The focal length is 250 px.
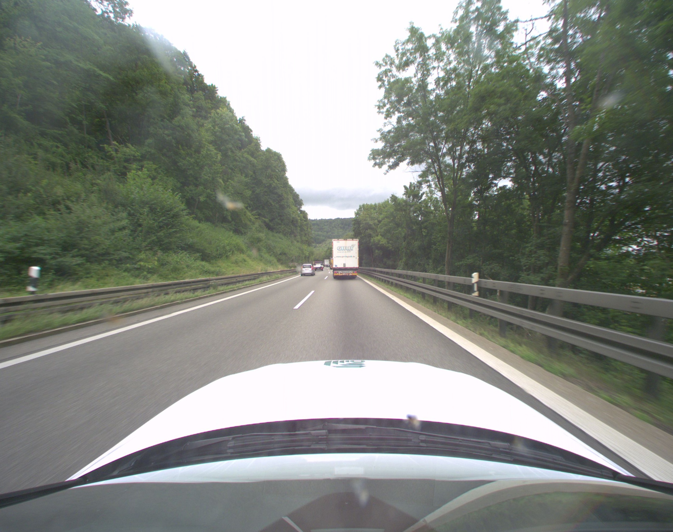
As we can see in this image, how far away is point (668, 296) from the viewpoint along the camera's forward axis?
24.1 feet

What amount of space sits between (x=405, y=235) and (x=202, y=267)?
20.8 m

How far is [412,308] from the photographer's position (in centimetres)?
831

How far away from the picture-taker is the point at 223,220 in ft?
132

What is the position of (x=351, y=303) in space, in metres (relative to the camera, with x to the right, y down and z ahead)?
(0.41, 1.45, 9.63)

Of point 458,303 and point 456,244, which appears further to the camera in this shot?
point 456,244

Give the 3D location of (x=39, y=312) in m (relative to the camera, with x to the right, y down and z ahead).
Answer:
(-6.93, 1.09, 5.78)

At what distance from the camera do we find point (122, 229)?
14.4m

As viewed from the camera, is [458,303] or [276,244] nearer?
[458,303]

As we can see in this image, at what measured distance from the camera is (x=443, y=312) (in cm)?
752

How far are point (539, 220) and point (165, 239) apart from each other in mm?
22065

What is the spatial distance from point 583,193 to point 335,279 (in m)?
18.0

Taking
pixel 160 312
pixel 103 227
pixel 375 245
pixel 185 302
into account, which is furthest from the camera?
pixel 375 245

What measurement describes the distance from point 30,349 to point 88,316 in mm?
2352

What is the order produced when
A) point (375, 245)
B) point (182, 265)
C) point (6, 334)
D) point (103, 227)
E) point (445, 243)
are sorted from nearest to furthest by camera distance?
point (6, 334) < point (103, 227) < point (182, 265) < point (445, 243) < point (375, 245)

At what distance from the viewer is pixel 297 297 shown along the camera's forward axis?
38.2ft

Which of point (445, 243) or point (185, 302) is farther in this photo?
point (445, 243)

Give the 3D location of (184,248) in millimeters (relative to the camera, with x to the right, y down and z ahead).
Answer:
(-11699, -1151, 18813)

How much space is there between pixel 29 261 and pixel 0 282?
1027mm

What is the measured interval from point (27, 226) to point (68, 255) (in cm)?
142

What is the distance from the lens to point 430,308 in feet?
28.0

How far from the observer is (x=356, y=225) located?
179 ft

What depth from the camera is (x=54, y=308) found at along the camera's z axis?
616 centimetres
